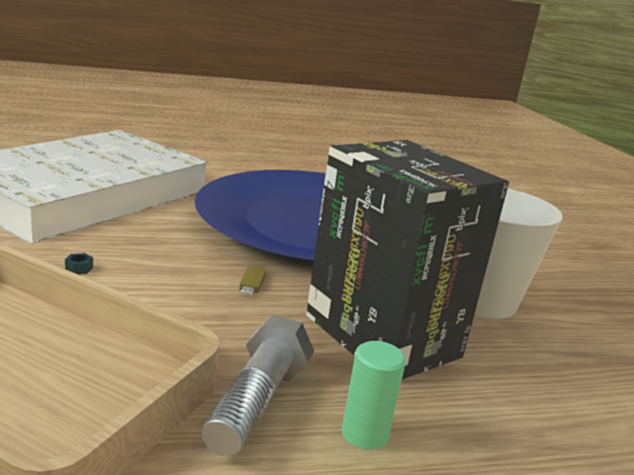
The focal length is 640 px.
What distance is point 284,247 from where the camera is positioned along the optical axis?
1.574ft

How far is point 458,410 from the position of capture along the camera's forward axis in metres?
0.345

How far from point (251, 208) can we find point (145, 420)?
30.6 cm

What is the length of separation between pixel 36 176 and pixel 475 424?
1.238 feet

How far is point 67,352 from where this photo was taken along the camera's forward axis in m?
0.340

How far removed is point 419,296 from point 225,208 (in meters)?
0.244

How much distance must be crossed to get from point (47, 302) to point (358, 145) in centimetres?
21.1

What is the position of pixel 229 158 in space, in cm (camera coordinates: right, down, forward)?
(-9.7, -8.7, 70.4)

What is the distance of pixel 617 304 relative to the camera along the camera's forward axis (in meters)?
0.491

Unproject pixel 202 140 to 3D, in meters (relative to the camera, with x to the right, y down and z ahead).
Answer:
(-0.137, -0.115, 0.755)

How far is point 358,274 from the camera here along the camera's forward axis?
364 mm

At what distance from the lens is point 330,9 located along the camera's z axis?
3.708 feet

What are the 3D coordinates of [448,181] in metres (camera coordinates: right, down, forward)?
(0.068, -0.029, 0.332)

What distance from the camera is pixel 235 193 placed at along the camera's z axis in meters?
0.575

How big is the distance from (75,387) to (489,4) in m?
1.103

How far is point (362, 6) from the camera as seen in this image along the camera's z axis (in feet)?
3.741

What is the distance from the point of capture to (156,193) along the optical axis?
1.799 feet

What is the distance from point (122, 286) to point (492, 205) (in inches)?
9.43
